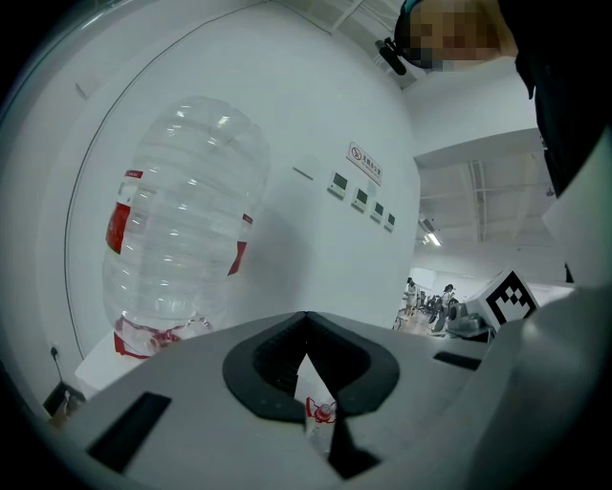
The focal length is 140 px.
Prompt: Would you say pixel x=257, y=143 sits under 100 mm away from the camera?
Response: no

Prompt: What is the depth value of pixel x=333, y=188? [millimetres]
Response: 516 mm

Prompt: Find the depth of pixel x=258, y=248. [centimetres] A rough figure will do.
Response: 41 cm

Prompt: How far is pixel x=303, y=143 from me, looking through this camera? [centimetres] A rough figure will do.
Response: 46 cm

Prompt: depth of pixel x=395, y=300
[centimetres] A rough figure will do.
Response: 75 cm

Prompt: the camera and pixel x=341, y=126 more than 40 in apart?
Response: no

